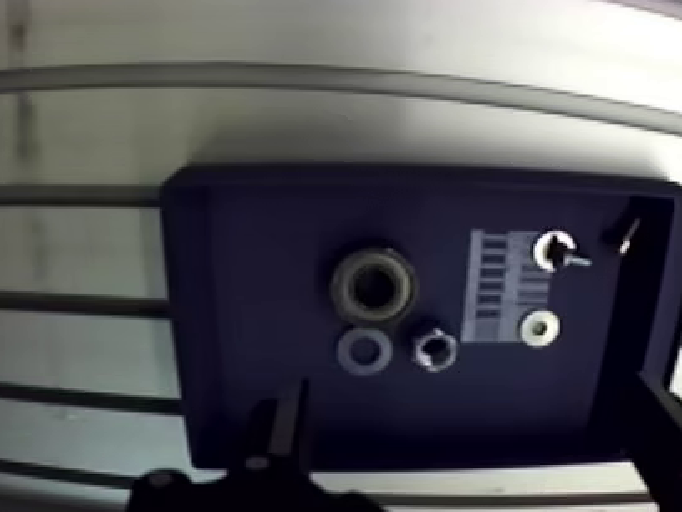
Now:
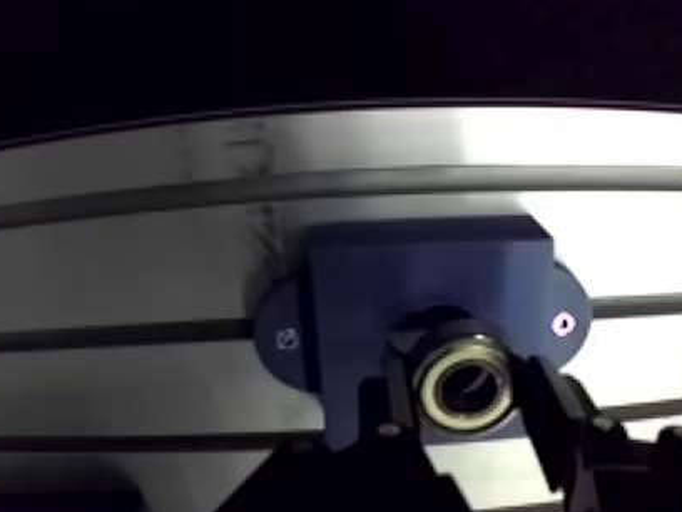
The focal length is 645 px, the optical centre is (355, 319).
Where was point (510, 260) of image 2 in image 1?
out of view
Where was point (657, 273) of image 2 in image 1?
out of view
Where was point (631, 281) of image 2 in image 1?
out of view
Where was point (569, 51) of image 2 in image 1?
out of view
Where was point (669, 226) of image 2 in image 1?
out of view
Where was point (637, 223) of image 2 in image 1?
out of view
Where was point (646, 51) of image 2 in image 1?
out of view
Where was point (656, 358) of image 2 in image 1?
out of view
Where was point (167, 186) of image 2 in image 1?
out of view
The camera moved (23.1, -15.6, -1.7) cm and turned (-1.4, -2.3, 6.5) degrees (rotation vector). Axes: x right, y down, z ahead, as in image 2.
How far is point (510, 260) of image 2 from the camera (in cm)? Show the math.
Same point in image 1: out of view, so can't triangulate
Estimated depth ≈ 19.2 cm
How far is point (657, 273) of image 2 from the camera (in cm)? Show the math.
Same point in image 1: out of view, so can't triangulate
Estimated depth ≈ 22.2 cm
